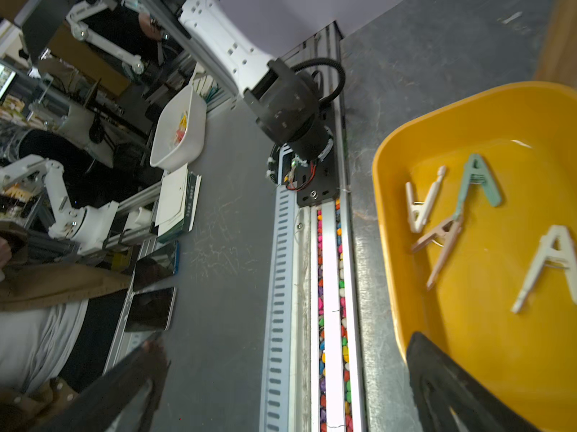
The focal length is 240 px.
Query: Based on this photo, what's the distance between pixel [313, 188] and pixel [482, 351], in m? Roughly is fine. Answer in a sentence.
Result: In the real scene, pixel [313, 188] and pixel [482, 351] are separated by 0.26 m, point to point.
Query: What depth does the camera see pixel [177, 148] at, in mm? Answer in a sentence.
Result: Seen from the camera, pixel [177, 148] lies at a depth of 595 mm.
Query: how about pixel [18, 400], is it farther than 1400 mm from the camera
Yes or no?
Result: No.
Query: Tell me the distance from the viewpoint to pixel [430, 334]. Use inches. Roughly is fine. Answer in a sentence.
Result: From the lens, pixel [430, 334] is about 9 in away.
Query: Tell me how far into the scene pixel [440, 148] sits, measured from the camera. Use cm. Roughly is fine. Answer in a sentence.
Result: The range from the camera to pixel [440, 148] is 28 cm.
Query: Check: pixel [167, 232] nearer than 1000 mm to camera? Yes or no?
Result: Yes.
